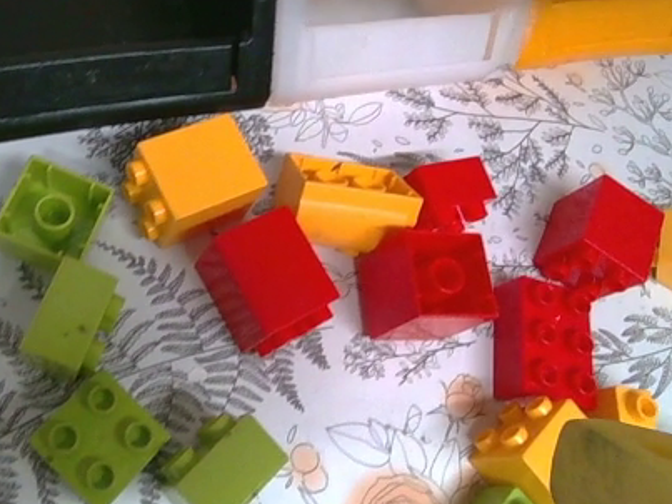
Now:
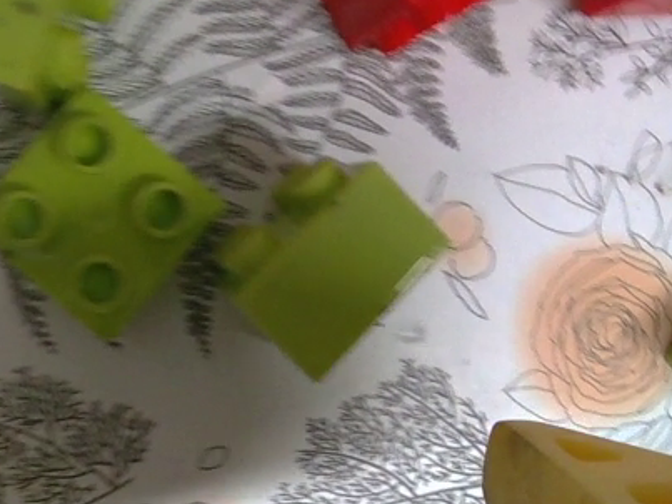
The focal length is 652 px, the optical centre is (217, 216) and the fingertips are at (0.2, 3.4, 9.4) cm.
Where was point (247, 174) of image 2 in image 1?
[182, 422]
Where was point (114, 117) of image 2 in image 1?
[115, 385]
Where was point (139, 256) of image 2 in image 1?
[124, 462]
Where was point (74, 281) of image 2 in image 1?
[88, 475]
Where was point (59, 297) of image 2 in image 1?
[75, 488]
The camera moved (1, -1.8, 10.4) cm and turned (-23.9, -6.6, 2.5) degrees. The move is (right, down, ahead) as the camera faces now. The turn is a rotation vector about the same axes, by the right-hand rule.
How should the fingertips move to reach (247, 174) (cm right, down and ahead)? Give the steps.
In image 1: (182, 422)
Lens distortion: small
Without the rotation = (182, 422) rotated by (23.9, 6.6, -2.5) degrees = (261, 143)
Disparity in y = 143 - 174 = -31 px
Pixels from centre = 143 - 216 = -73 px
Depth = (focal length * move down - pixels from centre * move ahead) / disparity = (652 * (-1.8) - (-73) * 10.4) / (-31) = (-1173.6 - (-759.2)) / (-31) = -414.4 / (-31) = 13.4 cm
Right of the camera = (x - centre x) * depth / focal length = (247 - 217) * 13.4 / 652 = 0.6 cm
Down from the camera = (y - centre y) * depth / focal length = (174 - 216) * 13.4 / 652 = -0.9 cm
From the fingertips = (right, down, depth) - fingertips = (0.6, -0.9, 13.4) - (0.2, 3.4, 9.4) = (0.4, -4.3, 4.0) cm
Between the fingers? no
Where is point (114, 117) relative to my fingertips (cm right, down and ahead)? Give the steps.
In image 1: (115, 385)
Lens distortion: small
Without the rotation = (115, 385) rotated by (23.9, 6.6, -2.5) degrees = (195, 110)
Disparity in x = 195 - 114 = 81 px
Pixels from centre = 195 - 217 = -22 px
Depth = (focal length * move right - pixels from centre * move ahead) / disparity = (652 * 1 - (-22) * 10.4) / 81 = (652 - (-228.8)) / 81 = 880.8 / 81 = 10.9 cm
Right of the camera = (x - centre x) * depth / focal length = (114 - 217) * 10.9 / 652 = -1.7 cm
Down from the camera = (y - centre y) * depth / focal length = (117 - 216) * 10.9 / 652 = -1.7 cm
From the fingertips = (right, down, depth) - fingertips = (-1.7, -1.7, 10.9) - (0.2, 3.4, 9.4) = (-1.9, -5.1, 1.5) cm
Between the fingers? no
